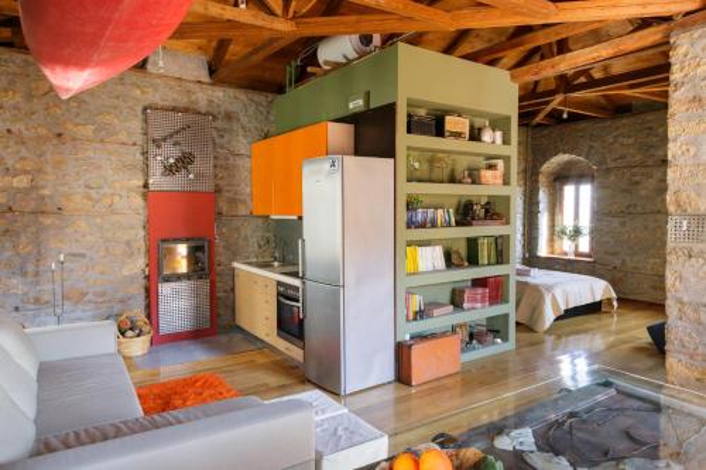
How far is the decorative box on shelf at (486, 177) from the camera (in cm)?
480.9
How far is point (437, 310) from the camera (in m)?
4.48
